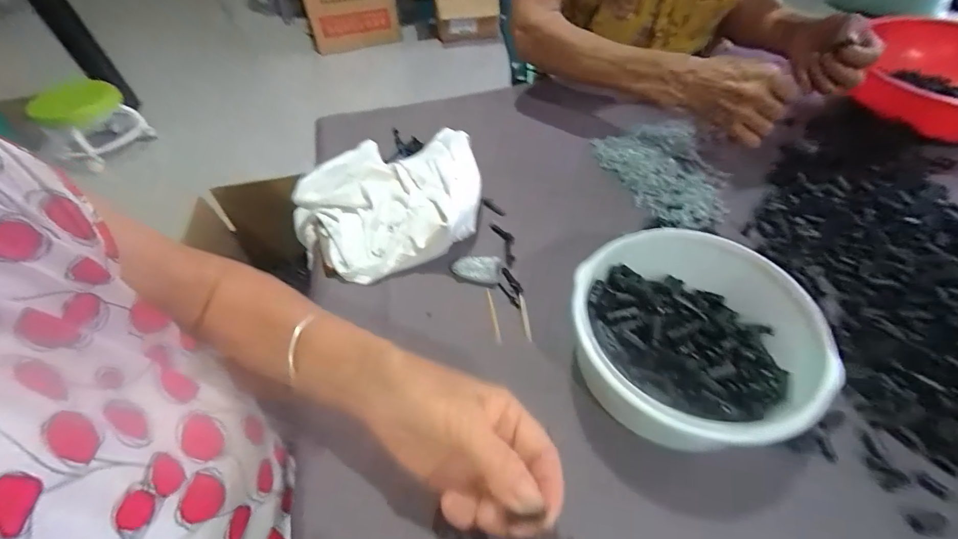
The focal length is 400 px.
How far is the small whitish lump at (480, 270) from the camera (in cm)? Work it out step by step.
Opposite edges: (450, 268), (501, 271)
Actual span: about 5.1 cm
Apparent span = sqrt((501 - 450)^2 + (271 - 268)^2) = 51 px
Depth = focal length * actual span / apparent span = 400 * 5.1 / 51 = 40.0 cm
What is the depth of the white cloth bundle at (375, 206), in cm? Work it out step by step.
Opposite edges: (298, 239), (479, 169)
Actual span: about 22.1 cm
Apparent span = sqrt((479 - 298)^2 + (239 - 169)^2) = 194 px
Depth = focal length * actual span / apparent span = 400 * 22.1 / 194 = 45.6 cm
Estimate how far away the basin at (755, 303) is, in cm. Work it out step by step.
Opposite edges: (575, 349), (838, 349)
Actual span: about 19.9 cm
Apparent span = 838 - 575 = 263 px
Depth = focal length * actual span / apparent span = 400 * 19.9 / 263 = 30.3 cm
